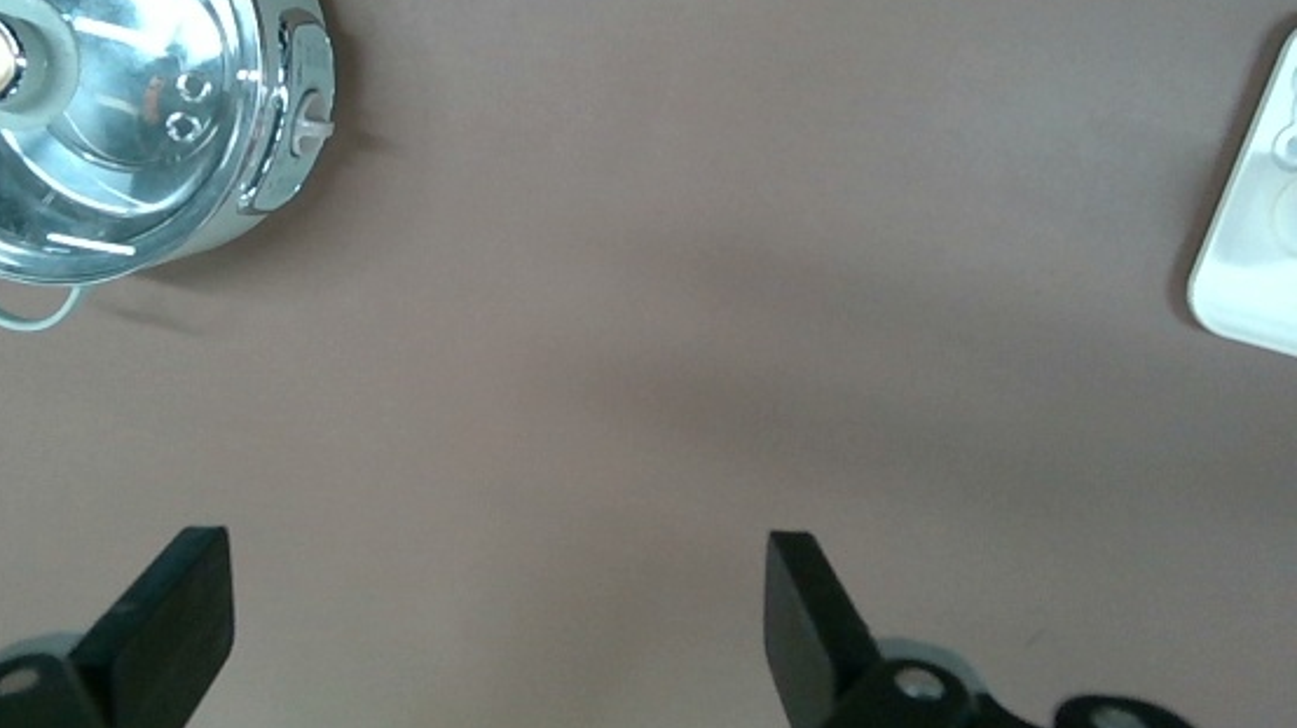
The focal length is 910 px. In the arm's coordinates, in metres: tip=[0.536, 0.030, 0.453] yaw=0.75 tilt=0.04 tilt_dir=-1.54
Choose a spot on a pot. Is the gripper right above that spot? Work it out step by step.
Pot: at (76, 62)
Spot straight below the gripper: (559, 248)
Offset right in the picture ≈ -0.233 m
Offset up in the picture ≈ 0.118 m
Picture right, in the arm's axes = (cos(yaw), sin(yaw)) = (cos(0.75), sin(0.75)) = (0.732, 0.682)
Picture up, in the arm's axes = (-sin(yaw), cos(yaw)) = (-0.682, 0.732)
Move = offset right × picture right + offset up × picture up = -0.233 × (0.732, 0.682) + 0.118 × (-0.682, 0.732) = (-0.251, -0.073) m
New position = tip + move = (0.536, 0.030) + (-0.251, -0.073) = (0.285, -0.043) m
Length of the move = √((-0.251)² + (-0.073)²) = 0.261 m
Lined up (within 0.02 m)? 0.261 ≥ 0.02, so no
